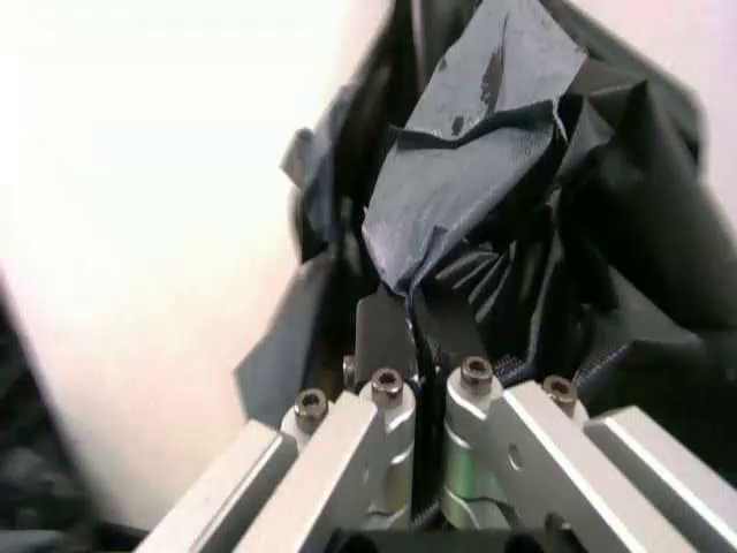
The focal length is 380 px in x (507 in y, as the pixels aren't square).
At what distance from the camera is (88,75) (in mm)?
454

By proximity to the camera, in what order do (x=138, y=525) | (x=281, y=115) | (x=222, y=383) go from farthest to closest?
1. (x=138, y=525)
2. (x=222, y=383)
3. (x=281, y=115)

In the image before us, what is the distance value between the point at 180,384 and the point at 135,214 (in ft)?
0.609

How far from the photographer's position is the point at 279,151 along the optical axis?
1.237ft

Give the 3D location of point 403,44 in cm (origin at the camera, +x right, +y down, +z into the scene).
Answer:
(2.8, -12.3, 26.3)

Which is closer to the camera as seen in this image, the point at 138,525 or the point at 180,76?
the point at 180,76

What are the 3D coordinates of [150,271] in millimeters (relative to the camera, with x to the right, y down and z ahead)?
(-287, -7, 500)

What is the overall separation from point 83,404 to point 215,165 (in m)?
0.491

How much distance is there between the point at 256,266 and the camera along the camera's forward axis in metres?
0.426

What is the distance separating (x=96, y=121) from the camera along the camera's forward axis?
0.468 meters

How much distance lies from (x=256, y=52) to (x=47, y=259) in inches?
18.72

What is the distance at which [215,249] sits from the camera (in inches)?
17.43

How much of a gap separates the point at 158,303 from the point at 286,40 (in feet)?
1.070

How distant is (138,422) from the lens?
603mm

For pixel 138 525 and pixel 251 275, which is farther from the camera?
pixel 138 525

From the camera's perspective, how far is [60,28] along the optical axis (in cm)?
45.0

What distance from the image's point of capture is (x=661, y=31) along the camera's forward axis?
24.1 centimetres

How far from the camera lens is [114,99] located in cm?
44.7

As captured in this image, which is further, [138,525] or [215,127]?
[138,525]

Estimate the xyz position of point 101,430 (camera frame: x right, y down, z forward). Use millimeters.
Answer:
(-464, 201, 657)

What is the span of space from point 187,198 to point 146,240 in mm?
93

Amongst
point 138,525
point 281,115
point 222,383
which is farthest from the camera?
point 138,525

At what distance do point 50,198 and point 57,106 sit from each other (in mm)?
113
